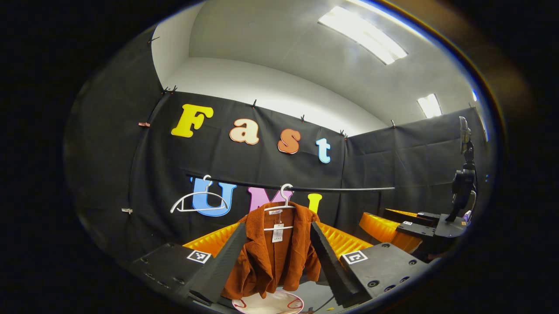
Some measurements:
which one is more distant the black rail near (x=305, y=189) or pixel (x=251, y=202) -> Pixel (x=251, y=202) is more distant.
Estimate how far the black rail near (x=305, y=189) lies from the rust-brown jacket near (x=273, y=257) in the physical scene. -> Roughly 34.1 centimetres in a straight line.
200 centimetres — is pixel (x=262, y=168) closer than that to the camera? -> yep
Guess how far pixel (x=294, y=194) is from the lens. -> 104.6 centimetres from the camera.
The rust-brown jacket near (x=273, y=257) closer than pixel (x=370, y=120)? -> yep
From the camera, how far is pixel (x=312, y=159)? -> Somewhere near 116.8 centimetres.
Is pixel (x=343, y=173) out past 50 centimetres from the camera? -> yep
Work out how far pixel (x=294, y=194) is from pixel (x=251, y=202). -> roughly 33.6 centimetres
